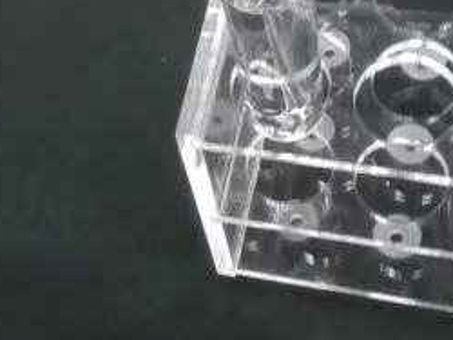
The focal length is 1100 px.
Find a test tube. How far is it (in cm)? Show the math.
Location: (274, 28)
Endpoints: (229, 21), (313, 10)
Size in pixels = √((313 − 229)² + (21 − 10)²) = 85 px
Real size ≈ 1.7 cm
Depth = focal length × real size / size in pixels = 1100 × 1.7 / 85 = 22.0 cm
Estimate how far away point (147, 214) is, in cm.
28.8
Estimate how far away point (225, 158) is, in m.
0.23
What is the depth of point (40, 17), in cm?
32.5
